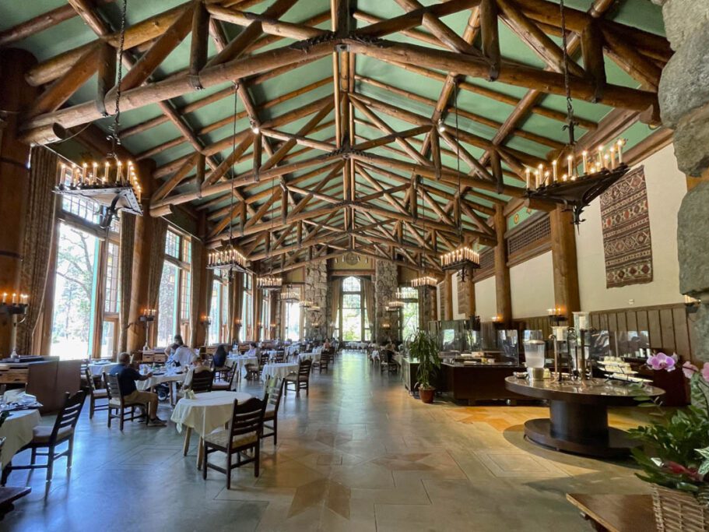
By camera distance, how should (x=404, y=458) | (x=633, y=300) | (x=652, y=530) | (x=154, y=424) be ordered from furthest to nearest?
(x=633, y=300) > (x=154, y=424) > (x=404, y=458) > (x=652, y=530)

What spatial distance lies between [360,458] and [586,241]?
6712 millimetres

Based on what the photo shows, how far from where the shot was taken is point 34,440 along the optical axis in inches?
132

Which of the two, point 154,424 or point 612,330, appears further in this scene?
point 612,330

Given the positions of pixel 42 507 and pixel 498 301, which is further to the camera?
pixel 498 301

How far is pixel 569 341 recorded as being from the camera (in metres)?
4.78

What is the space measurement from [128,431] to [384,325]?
654 inches

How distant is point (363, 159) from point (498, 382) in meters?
5.72

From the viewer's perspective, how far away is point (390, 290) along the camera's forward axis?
21429 millimetres

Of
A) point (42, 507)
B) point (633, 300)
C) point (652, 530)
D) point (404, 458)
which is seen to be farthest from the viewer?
point (633, 300)

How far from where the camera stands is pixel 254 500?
3046mm

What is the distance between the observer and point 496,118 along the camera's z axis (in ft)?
26.2

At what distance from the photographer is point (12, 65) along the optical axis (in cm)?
543

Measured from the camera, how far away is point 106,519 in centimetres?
269

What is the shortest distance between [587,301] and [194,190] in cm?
900

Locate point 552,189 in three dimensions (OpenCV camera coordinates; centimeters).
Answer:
(191, -74, 389)

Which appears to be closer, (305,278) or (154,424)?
(154,424)

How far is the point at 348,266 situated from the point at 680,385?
58.9 feet

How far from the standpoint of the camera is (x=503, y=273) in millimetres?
12028

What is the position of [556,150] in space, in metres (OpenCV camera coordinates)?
(4.15, -2.36, 8.25)

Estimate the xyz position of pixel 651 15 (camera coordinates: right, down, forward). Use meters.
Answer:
(3.55, -3.00, 4.85)

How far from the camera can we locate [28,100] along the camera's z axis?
5.62 m

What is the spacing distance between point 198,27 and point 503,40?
14.4ft
